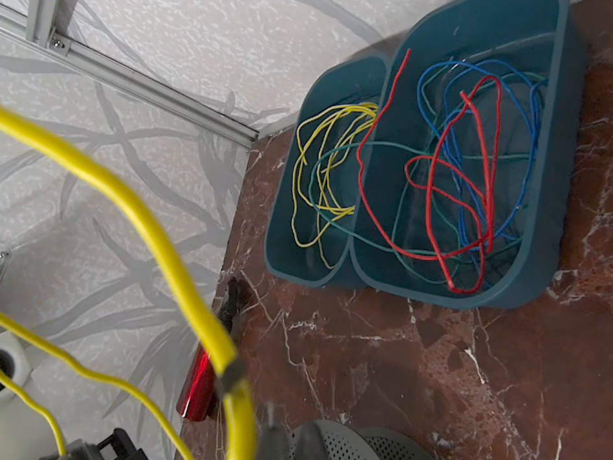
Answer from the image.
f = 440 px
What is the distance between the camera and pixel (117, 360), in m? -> Approx. 0.738 metres.
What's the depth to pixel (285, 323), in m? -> Approx. 0.577 metres.
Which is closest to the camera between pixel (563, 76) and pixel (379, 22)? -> Pixel (563, 76).
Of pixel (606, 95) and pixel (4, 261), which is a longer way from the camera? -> Pixel (4, 261).
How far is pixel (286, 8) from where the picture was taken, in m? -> Approx. 0.509 metres.
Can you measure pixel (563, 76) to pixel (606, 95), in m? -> Approx. 0.058 metres.
